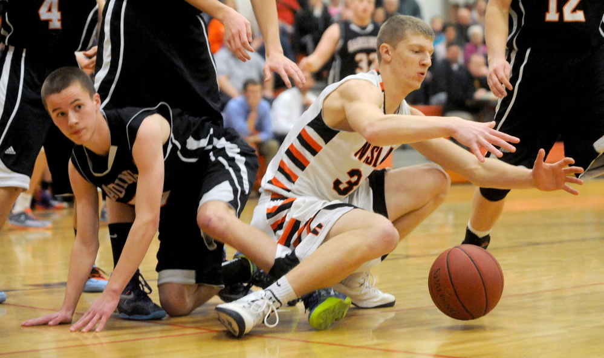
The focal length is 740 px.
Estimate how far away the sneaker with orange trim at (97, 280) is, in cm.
444.1
